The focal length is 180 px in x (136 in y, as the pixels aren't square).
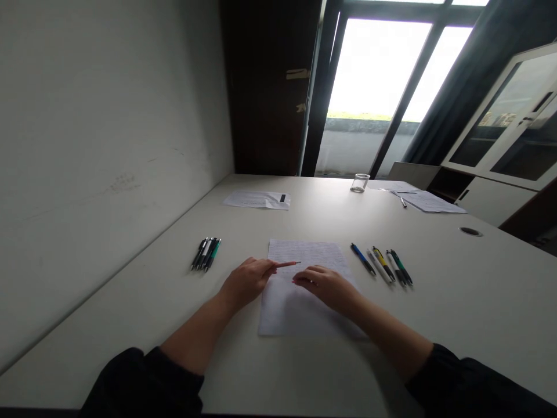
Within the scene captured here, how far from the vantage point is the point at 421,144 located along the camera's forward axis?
1.806 metres

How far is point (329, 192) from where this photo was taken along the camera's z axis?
0.978 meters

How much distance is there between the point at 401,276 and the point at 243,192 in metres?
0.748

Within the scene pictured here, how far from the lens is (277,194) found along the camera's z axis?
887 mm

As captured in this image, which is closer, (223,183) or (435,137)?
(223,183)

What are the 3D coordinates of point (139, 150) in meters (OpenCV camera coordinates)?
(-0.371, -0.210, 0.491)

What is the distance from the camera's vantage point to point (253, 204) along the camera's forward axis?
773 mm

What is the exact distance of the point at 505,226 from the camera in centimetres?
130.7

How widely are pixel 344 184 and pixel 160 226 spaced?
3.159ft

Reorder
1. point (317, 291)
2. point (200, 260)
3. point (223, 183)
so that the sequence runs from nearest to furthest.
1. point (317, 291)
2. point (200, 260)
3. point (223, 183)

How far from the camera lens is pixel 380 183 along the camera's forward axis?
1.111 meters

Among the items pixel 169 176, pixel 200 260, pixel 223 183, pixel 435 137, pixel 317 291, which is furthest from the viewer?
pixel 435 137

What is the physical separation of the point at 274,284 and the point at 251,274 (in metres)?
0.090

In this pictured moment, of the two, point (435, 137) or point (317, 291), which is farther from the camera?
point (435, 137)

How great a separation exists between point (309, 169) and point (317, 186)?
1.259m

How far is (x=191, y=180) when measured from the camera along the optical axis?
73.7 centimetres

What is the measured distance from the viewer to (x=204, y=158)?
83.9 cm

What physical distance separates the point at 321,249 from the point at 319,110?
1.903 meters

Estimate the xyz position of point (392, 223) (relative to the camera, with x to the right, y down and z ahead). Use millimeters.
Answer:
(432, 75, 676)

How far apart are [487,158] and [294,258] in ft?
6.489

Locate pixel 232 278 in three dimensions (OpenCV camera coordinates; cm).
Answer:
(-8.7, 17.7, 35.1)

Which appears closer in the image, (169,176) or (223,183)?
(169,176)

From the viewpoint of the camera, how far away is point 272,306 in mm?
356
